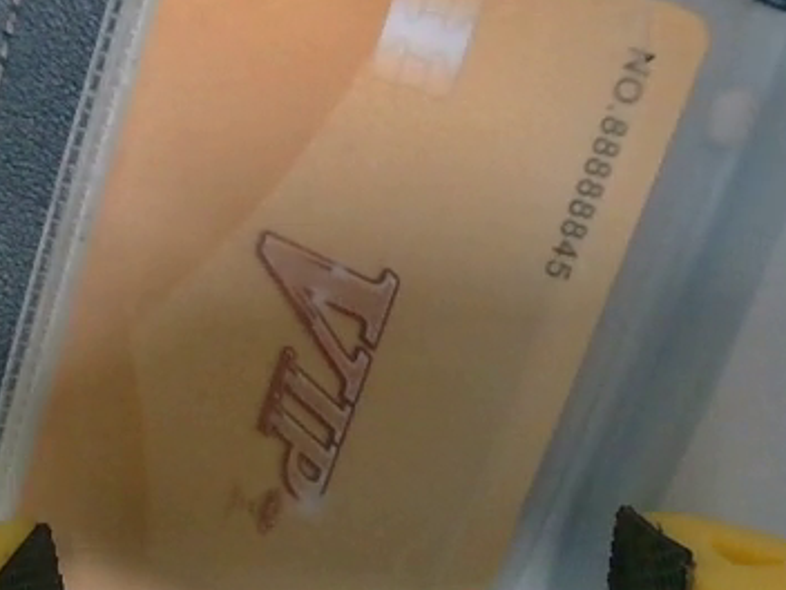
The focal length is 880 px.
TCP delta to the orange-tan VIP card at column 396, row 130	Right by 6 millimetres, up by 42 millimetres, forward by 16 millimetres
